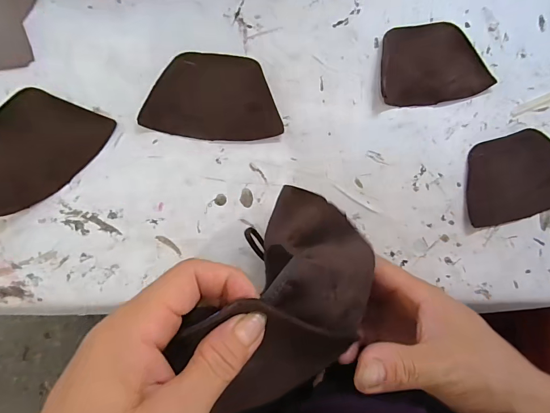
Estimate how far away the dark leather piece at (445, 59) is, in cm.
31.1
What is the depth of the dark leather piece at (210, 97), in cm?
29.2
